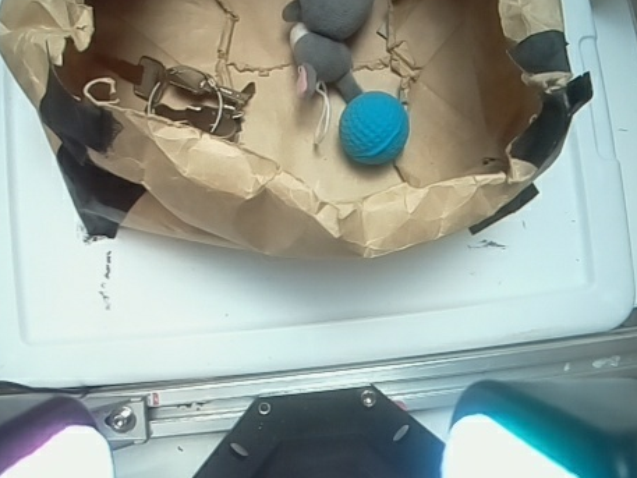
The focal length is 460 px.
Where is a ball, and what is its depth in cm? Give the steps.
Location: (375, 130)
Opposite edges: (374, 91), (374, 165)
Span in the image = 165 - 91 = 74 px
Physical span ~ 4.2 cm
Distance from the camera = focal length * physical span / span in the image = 460 * 4.2 / 74 = 26.1 cm
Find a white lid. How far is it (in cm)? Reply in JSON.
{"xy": [298, 297], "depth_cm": 28.8}
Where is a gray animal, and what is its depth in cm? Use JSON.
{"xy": [328, 18], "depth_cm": 25.7}
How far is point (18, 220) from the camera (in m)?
0.297
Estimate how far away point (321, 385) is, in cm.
28.9
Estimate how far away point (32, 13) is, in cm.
19.7
